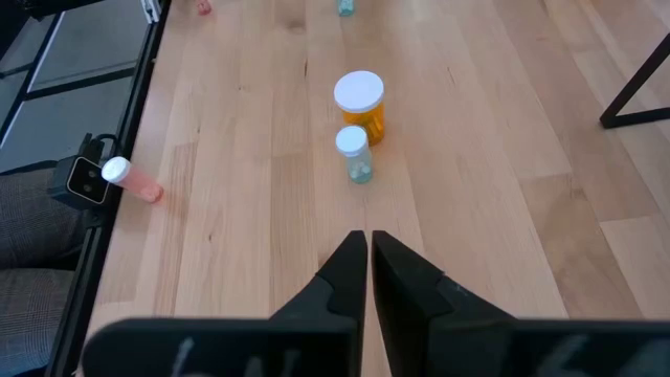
(1) How far in the gripper's pointing direction does the white cap at pixel (359, 87) lie beyond the fingertips in cm? A rough figure will do.
Solution: about 22 centimetres
